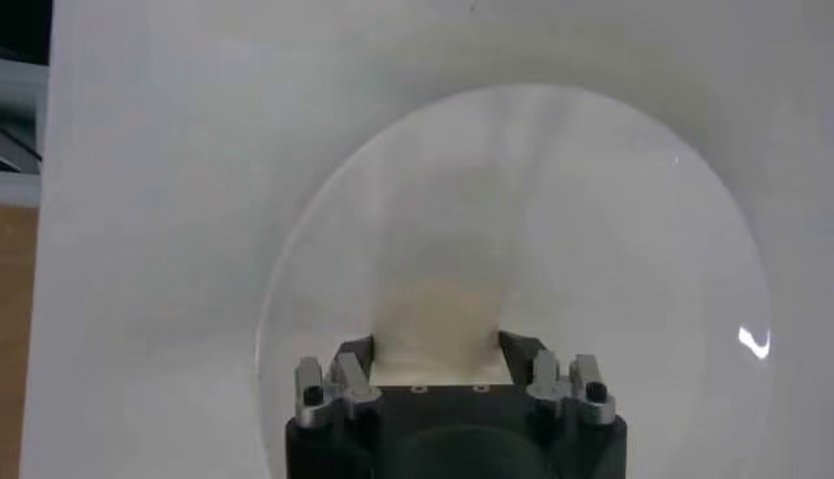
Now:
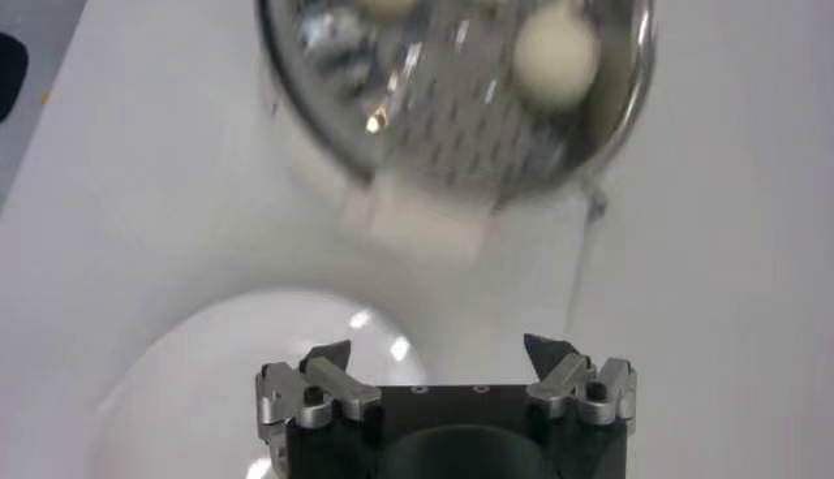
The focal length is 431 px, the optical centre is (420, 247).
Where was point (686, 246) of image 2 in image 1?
out of view
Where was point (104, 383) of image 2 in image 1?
[256, 283]
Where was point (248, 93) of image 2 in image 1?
out of view
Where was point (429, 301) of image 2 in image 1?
[715, 102]
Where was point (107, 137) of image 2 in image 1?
out of view
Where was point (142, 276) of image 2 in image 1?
[272, 110]
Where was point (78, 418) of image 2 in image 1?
[233, 338]
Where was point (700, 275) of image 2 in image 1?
out of view
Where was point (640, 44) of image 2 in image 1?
out of view
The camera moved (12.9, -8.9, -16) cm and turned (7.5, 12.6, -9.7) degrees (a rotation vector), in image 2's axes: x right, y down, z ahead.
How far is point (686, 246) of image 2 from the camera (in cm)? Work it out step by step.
Same point in image 1: out of view, so can't triangulate
Depth ≈ 47.1 cm
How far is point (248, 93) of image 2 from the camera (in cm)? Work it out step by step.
Same point in image 1: out of view, so can't triangulate
Depth ≈ 42.5 cm
